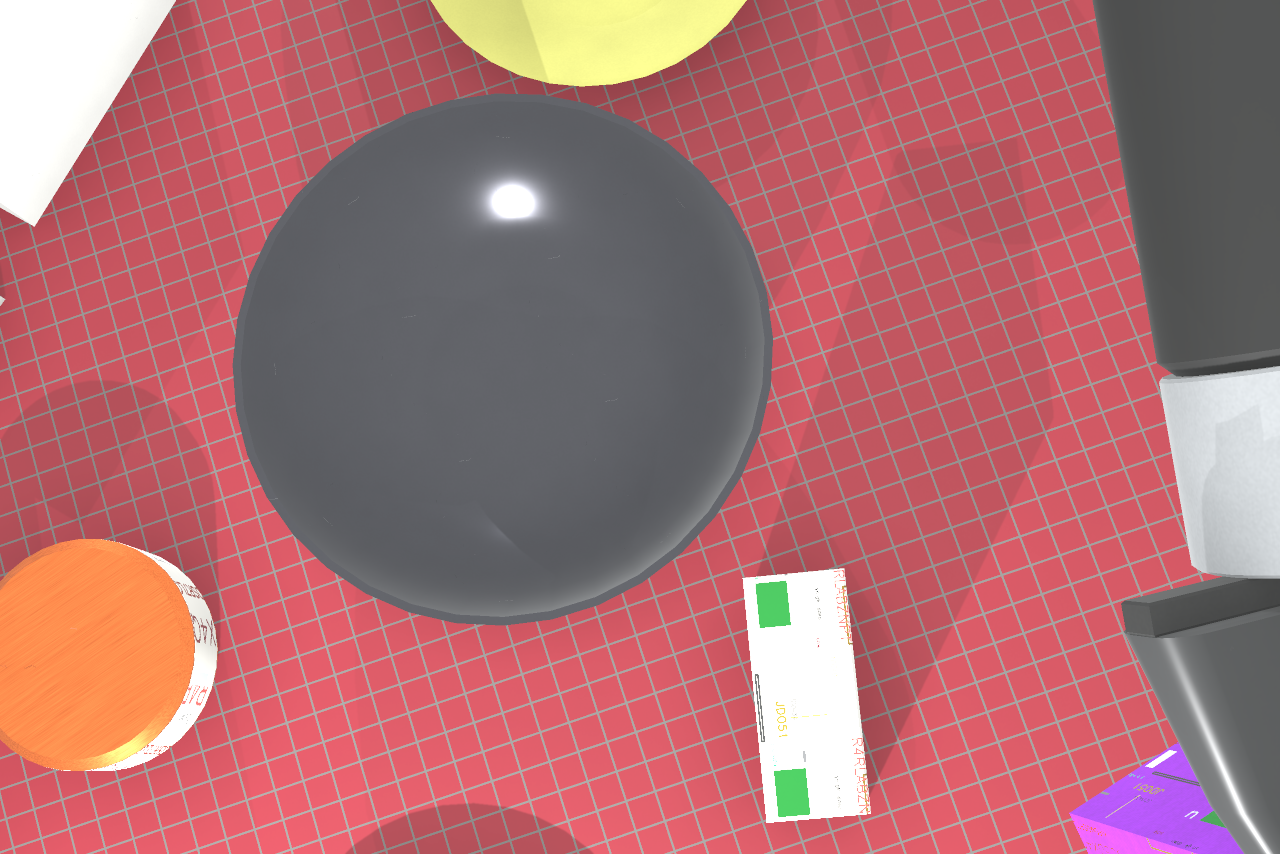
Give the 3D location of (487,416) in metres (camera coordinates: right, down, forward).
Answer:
(-0.059, -0.004, 0.686)

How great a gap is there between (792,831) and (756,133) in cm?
26.8

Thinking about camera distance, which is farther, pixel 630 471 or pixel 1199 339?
pixel 630 471

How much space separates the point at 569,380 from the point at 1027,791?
0.750 ft

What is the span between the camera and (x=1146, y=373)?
67.1 cm

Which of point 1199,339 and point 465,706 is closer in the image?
point 1199,339

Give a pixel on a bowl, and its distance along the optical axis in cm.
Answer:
[502,359], 69.0 cm

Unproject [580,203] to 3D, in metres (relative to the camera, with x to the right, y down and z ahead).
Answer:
(-0.023, -0.085, 0.681)

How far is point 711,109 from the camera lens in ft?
2.31

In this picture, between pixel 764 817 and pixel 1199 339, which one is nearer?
pixel 1199 339

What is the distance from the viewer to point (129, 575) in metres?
0.66

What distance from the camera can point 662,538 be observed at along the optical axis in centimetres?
63.4

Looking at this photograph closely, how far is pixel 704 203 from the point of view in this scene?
64.3cm

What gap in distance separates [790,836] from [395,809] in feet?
0.48

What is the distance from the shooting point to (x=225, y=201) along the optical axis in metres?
0.72

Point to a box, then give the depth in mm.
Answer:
(806,696), 586 mm

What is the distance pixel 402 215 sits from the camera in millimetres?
680

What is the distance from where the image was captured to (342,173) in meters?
0.66

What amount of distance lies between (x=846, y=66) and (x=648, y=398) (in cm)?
15.5
